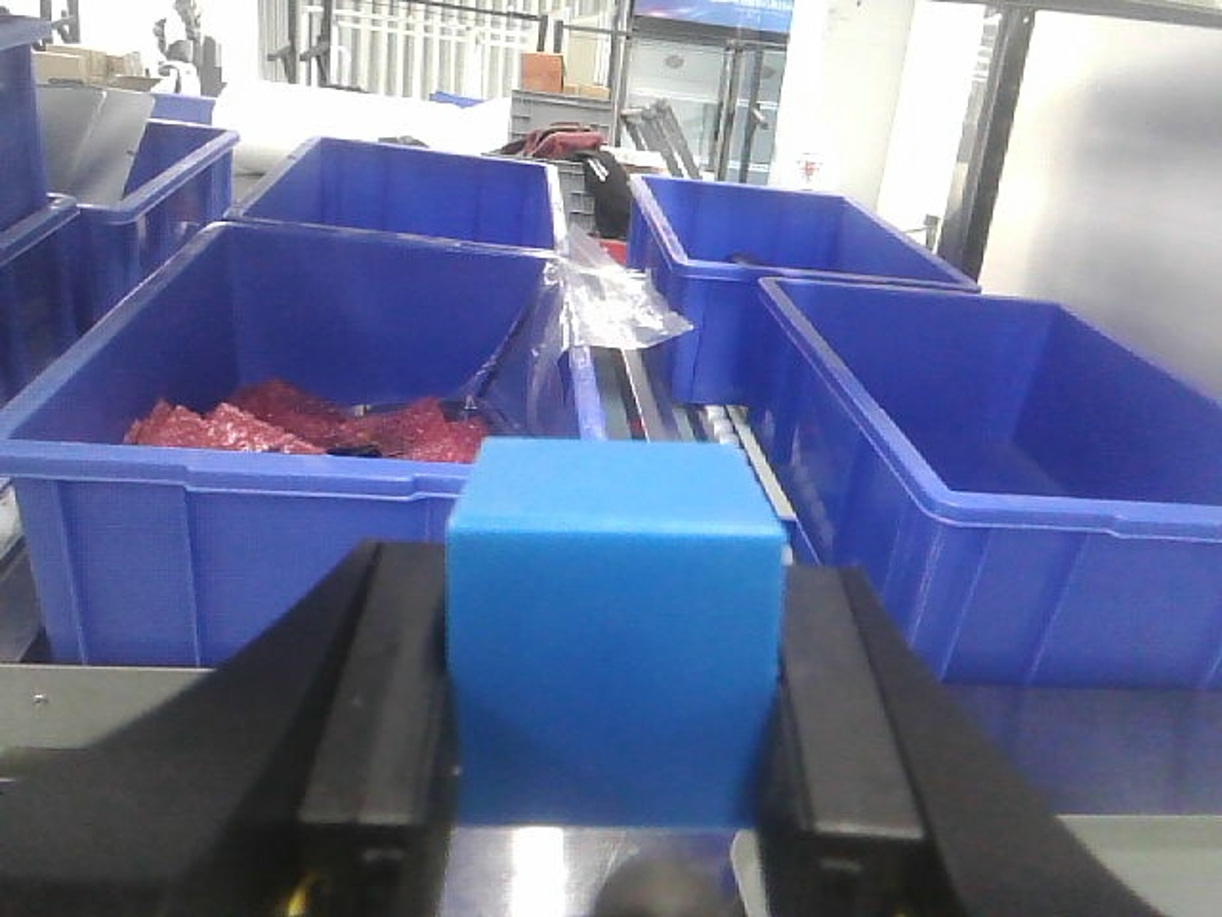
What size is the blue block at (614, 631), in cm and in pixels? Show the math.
Physical size ~ 4.3 cm
Edges: (611, 825), (618, 445)
Size in pixels = sqrt((618 - 611)**2 + (825 - 445)**2) = 380 px
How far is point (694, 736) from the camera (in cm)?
9.9
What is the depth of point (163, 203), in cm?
103.9
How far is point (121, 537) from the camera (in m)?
0.543
